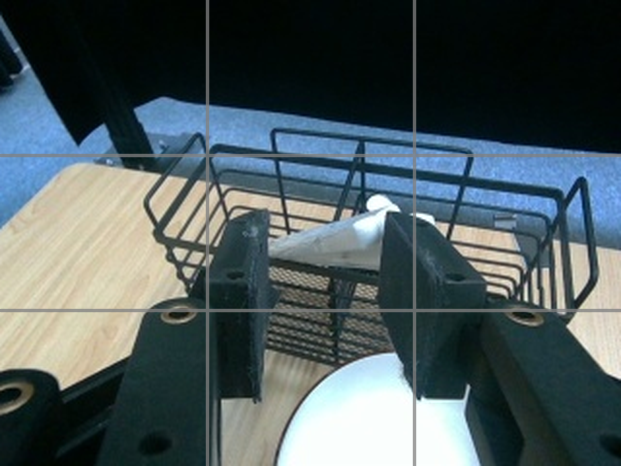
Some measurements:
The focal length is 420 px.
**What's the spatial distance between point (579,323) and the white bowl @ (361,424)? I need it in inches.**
Roughly 8 inches.

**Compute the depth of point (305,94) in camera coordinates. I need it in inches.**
Roughly 49 inches.

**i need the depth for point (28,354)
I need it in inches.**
Roughly 13 inches.

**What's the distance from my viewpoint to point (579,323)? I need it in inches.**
Roughly 12 inches.

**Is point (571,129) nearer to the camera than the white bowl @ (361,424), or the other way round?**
The white bowl @ (361,424).

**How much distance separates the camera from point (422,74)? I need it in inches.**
Roughly 42 inches.

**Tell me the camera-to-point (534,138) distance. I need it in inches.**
Roughly 43 inches.

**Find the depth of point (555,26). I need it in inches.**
Roughly 36 inches.

